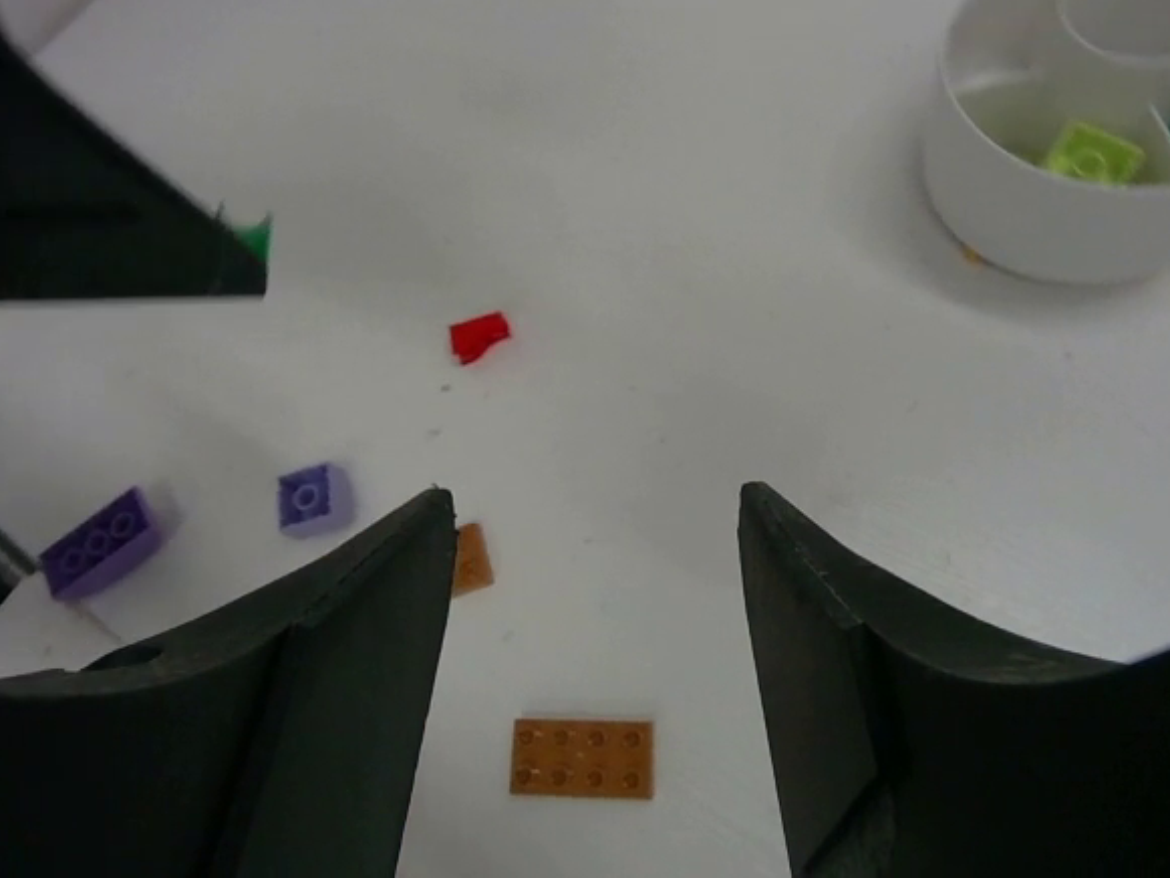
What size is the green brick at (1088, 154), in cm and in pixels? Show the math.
True size: about 3.4 cm
Opposite edges: (1056, 142), (1136, 174)
Apparent size = sqrt((1136 - 1056)^2 + (174 - 142)^2) = 86 px
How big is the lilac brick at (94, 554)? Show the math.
True size: about 6.7 cm
Opposite edges: (49, 587), (150, 515)
Apparent size = sqrt((150 - 49)^2 + (587 - 515)^2) = 124 px
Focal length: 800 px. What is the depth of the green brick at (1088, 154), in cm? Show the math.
Depth = focal length * true size / apparent size = 800 * 3.4 / 86 = 31.6 cm
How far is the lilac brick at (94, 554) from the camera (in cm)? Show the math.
Depth = focal length * true size / apparent size = 800 * 6.7 / 124 = 43.2 cm
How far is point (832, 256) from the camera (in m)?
0.432
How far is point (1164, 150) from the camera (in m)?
0.319
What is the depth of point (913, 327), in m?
0.407
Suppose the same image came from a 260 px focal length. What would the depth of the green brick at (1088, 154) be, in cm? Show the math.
Depth = focal length * true size / apparent size = 260 * 3.4 / 86 = 10.3 cm
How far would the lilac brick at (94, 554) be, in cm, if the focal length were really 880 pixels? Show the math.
Depth = focal length * true size / apparent size = 880 * 6.7 / 124 = 47.5 cm
